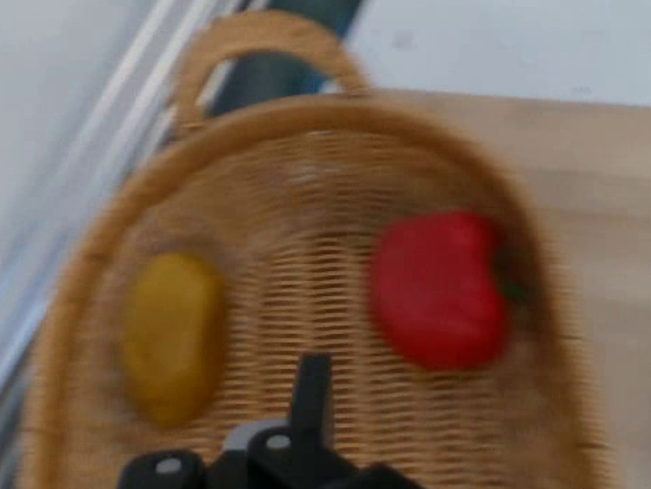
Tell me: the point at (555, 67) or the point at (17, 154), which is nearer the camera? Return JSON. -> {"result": "point at (555, 67)"}
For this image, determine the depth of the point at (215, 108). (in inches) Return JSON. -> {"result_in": 23.4}
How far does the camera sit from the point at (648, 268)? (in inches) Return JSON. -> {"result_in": 17.3}
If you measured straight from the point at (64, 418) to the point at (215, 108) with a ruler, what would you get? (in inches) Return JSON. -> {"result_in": 10.0}
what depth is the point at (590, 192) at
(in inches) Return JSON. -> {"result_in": 18.4}
